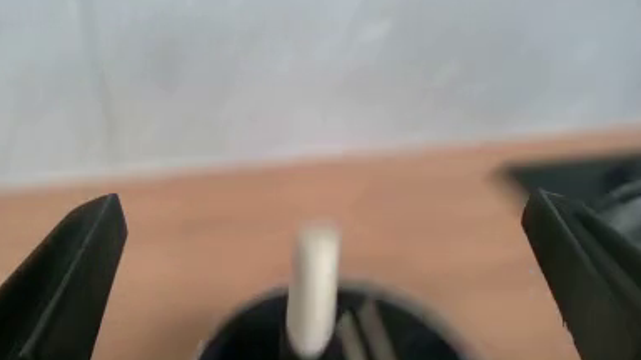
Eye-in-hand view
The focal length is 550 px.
Calculate the distance from the spot at (x=311, y=357) to the spot at (x=471, y=35). (in centimetres) Answer in JSON.
=> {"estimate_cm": 66.0}
Judging from the image, how far is the white-handled utensil seen at (x=314, y=319) from the spot at (x=379, y=350), in centimetres? Answer in JSON.
=> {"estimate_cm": 11.1}
which one closer to camera, the white-handled utensil seen at (x=314, y=319) or the spot at (x=94, y=57)? Answer in JSON.
=> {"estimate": "white-handled utensil seen at (x=314, y=319)"}
How far off is the spot at (x=471, y=35) from whoever took this picture, in centimetres? Answer in JSON.
=> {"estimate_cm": 74.9}
Is the spot at (x=379, y=350) in front of the spot at (x=311, y=357), as seen from the camera? Answer in JSON.
=> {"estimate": false}
Where along the depth axis is the spot at (x=326, y=102), counting from the camera, in centimetres? Answer in JSON.
=> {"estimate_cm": 75.0}
If I'm looking through this camera, how far away is the spot at (x=391, y=75), in centimetres? Answer in JSON.
=> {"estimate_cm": 75.4}
Estimate how far from the lens the spot at (x=478, y=210) is. (in centimetres) Answer in JSON.
=> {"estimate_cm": 70.6}
